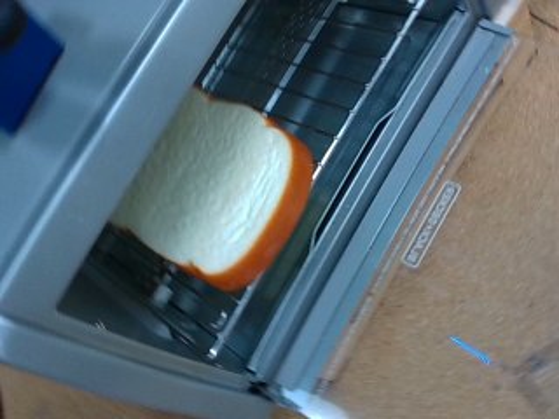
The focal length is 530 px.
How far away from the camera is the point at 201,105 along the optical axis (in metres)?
0.340

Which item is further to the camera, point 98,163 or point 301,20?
point 301,20

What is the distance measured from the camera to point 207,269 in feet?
0.950

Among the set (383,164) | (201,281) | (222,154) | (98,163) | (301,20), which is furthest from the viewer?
(301,20)

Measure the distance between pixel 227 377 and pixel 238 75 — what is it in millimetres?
263

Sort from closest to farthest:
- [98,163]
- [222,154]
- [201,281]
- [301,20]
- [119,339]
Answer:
[98,163], [119,339], [222,154], [201,281], [301,20]

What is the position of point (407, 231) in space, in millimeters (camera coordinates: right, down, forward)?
(76, 15, 340)

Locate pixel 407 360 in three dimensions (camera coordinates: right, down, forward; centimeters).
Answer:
(8.3, 10.6, 37.2)

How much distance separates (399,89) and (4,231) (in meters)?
0.257

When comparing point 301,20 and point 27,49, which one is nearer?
point 27,49

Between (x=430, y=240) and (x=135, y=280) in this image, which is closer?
(x=430, y=240)

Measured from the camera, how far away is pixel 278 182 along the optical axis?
287 millimetres

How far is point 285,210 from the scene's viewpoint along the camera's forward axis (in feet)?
0.937

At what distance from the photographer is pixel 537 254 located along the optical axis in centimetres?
35.7

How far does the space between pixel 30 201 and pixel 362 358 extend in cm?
25.3

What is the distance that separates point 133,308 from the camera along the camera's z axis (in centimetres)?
32.0

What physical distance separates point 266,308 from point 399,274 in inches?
4.24

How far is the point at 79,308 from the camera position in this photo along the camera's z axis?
0.865ft

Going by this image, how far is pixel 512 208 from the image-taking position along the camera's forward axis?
1.236 feet

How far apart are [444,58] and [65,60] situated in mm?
233

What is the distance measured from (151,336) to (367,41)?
0.264 metres

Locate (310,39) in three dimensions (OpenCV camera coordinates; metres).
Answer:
(0.017, -0.138, 0.436)

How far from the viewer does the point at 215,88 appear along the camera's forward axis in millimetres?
471
